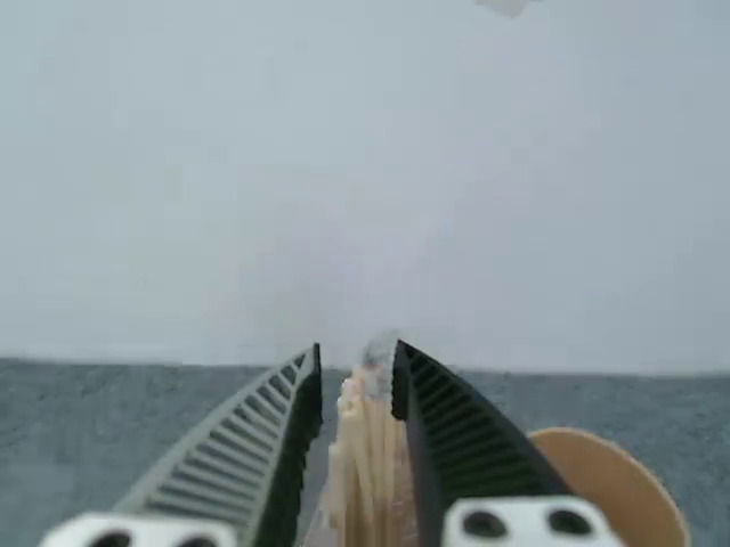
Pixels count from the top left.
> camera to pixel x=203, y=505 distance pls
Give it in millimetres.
80mm
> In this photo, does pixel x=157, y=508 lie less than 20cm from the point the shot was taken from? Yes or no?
Yes
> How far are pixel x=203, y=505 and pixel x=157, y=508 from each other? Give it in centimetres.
0.7cm
